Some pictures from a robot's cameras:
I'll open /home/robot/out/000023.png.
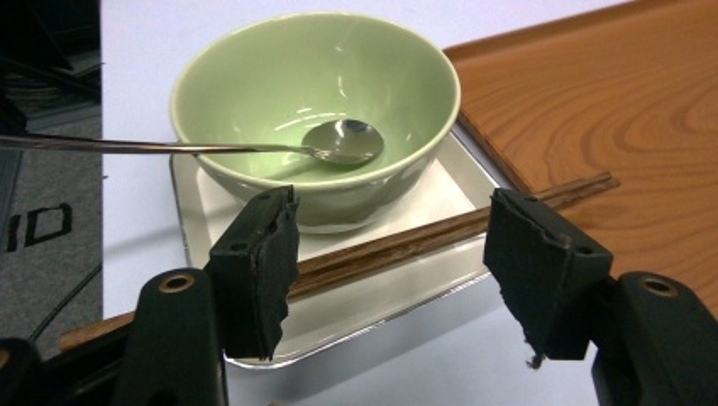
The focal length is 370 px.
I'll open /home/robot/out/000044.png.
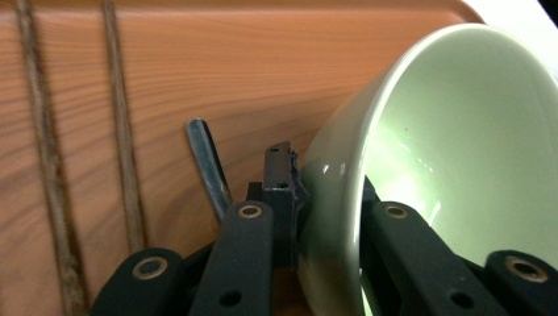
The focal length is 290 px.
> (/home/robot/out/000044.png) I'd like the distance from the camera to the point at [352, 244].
Roughly 65 millimeters.
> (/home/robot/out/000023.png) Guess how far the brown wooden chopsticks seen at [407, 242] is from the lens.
Roughly 157 millimeters.
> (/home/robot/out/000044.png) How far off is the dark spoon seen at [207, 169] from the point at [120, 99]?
Roughly 47 millimeters.
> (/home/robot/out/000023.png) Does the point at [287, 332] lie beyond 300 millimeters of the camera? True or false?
False.
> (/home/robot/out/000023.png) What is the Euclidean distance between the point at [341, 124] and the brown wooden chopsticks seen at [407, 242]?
Roughly 82 millimeters.
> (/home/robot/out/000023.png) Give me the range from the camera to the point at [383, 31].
Roughly 187 millimeters.
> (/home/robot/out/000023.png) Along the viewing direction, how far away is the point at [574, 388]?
Roughly 145 millimeters.
